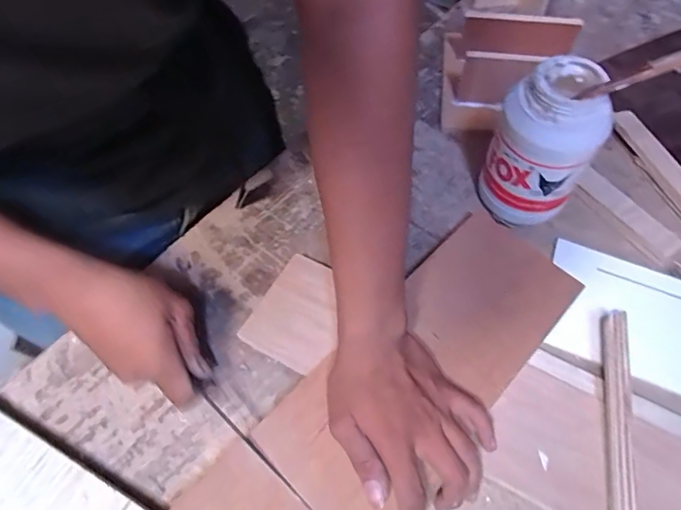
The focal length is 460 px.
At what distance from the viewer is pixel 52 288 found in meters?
0.346

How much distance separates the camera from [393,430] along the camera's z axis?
1.103 feet

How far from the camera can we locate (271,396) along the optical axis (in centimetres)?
42.0

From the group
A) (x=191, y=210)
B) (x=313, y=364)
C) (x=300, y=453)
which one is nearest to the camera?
(x=300, y=453)

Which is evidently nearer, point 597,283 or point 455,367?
point 455,367

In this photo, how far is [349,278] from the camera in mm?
342

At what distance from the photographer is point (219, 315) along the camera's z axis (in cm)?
46.5

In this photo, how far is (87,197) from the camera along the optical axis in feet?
1.313

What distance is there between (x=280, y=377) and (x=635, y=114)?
0.517m

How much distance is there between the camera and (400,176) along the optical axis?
313 millimetres

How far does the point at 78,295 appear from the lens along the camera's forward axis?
34.9 centimetres

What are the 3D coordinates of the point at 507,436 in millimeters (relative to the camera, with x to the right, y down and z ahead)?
(139, 151, 372)

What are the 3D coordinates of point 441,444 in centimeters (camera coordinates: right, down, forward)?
(7.6, 14.2, 34.1)

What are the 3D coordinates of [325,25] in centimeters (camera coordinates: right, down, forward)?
(-0.8, -13.0, 26.1)

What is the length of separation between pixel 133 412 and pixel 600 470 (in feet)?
1.299

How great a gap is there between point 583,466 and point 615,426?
0.042 m

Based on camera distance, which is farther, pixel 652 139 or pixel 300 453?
pixel 652 139

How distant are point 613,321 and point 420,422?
0.205 meters

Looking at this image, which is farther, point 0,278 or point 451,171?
point 451,171

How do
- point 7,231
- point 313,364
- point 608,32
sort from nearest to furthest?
point 7,231
point 313,364
point 608,32

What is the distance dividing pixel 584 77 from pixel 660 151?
0.630 feet

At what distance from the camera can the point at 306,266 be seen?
0.460 meters

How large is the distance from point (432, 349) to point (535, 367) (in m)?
0.096
